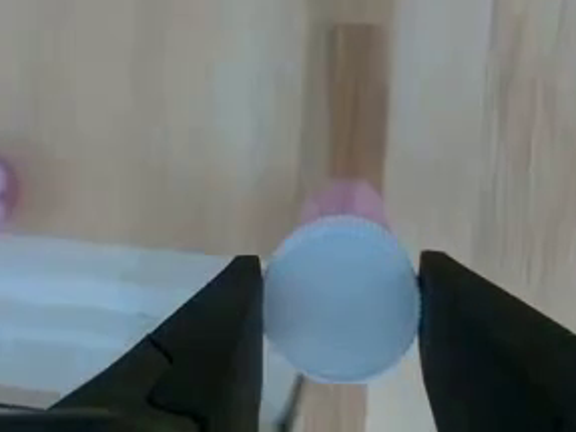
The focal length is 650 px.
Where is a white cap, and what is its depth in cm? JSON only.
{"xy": [342, 294], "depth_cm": 10.3}
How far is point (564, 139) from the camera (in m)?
0.295
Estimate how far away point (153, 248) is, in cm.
17.2
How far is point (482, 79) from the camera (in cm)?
29.8
